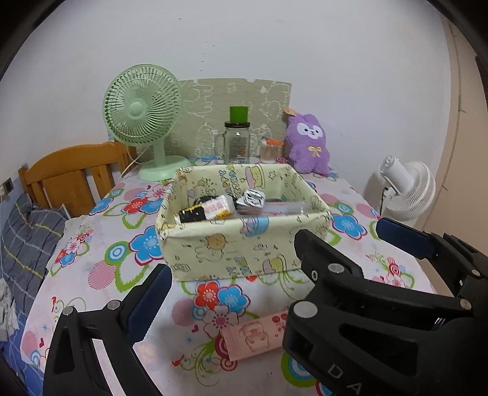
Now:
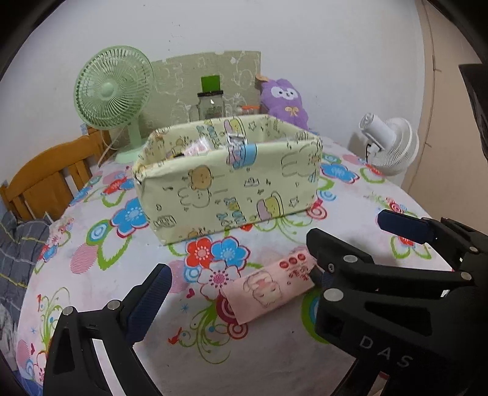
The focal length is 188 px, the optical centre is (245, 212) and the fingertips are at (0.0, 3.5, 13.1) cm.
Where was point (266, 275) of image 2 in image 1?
[259, 326]
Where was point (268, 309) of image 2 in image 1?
[255, 353]
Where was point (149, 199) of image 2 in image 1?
[169, 250]
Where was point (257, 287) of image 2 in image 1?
[250, 334]
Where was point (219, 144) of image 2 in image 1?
[238, 191]
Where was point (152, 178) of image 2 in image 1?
[174, 237]
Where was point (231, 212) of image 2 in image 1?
[239, 267]
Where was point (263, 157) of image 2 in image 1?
[273, 228]
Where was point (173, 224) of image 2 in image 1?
[187, 270]
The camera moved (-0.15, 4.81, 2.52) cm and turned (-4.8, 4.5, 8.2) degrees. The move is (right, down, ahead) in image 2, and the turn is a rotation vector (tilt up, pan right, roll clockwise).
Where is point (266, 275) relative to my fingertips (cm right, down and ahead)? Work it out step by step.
Match in image 1: (259, 326)
Lens distortion: too large to triangulate
Depth ≈ 15.8 cm
Right of the camera ≈ 1.8 cm
Down from the camera ≈ 5.5 cm
Offset = (right, down, depth) - fingertips = (1.8, 5.5, 15.8) - (0.0, 3.5, 13.1) = (1.8, 2.0, 2.7) cm
Between the fingers? no
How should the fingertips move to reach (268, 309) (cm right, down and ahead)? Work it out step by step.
Match in image 1: (255, 353)
Lens distortion: too large to triangulate
Depth ≈ 13.6 cm
Right of the camera ≈ 1.8 cm
Down from the camera ≈ 7.7 cm
Offset = (right, down, depth) - fingertips = (1.8, 7.7, 13.6) - (0.0, 3.5, 13.1) = (1.8, 4.2, 0.5) cm
Between the fingers? no
